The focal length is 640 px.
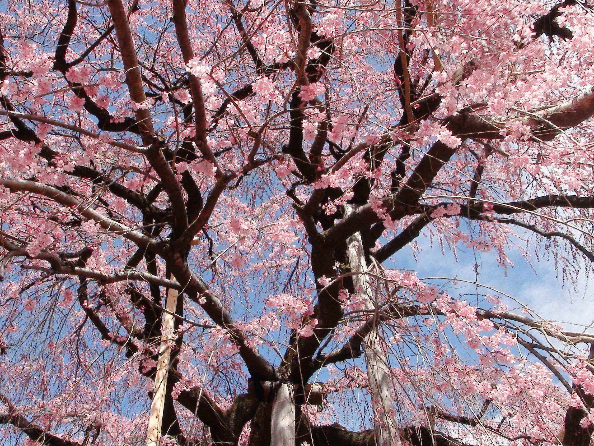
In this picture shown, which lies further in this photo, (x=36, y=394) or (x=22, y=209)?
(x=36, y=394)

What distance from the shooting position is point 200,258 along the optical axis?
5.88 meters

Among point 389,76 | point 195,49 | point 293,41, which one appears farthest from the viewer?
point 195,49

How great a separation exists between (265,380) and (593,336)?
6.76 ft

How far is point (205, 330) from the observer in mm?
4724

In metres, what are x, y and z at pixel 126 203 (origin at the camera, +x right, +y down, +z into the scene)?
(-1.18, -0.13, 4.35)

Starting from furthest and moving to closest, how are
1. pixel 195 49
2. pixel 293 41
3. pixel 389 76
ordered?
1. pixel 195 49
2. pixel 389 76
3. pixel 293 41

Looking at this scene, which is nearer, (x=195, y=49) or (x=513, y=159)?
(x=513, y=159)

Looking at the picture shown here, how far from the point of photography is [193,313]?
236 inches

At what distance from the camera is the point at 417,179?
3.46 m

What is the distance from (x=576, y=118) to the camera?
303cm

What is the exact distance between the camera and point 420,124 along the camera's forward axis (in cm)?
318

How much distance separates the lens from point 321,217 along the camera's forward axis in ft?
15.1

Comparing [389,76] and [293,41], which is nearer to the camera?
[293,41]

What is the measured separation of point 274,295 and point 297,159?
1.20 metres

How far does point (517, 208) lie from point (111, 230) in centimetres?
210

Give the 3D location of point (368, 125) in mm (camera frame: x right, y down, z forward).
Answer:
(423, -580, 3871)

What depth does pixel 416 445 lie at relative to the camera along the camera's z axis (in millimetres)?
4730

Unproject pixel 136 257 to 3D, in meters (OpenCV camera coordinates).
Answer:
(-1.10, 0.24, 4.33)

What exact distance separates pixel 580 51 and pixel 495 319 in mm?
1539

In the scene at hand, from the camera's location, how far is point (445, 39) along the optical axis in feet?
10.2

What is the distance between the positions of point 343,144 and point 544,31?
1583 mm

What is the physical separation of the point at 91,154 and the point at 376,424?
209cm
